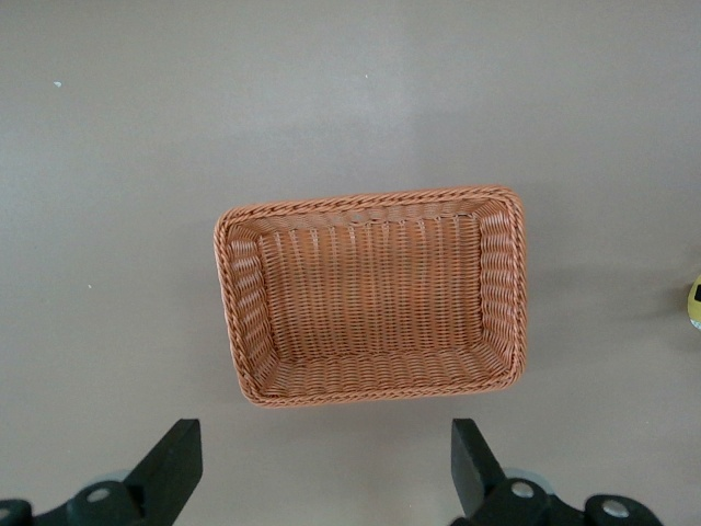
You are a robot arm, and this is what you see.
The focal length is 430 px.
How far from the camera would you say the surface at <3, 344> is?

22.0 inches

How far from the camera would you say the surface at <464, 213> is?

20.4 inches

How far from the camera would you say the surface at <390, 413> is?

22.7 inches

How far from the camera would you say the brown basket at pixel <374, 202> is?

18.1 inches

How far from the camera would you say the surface at <322, 33> is?

19.1 inches

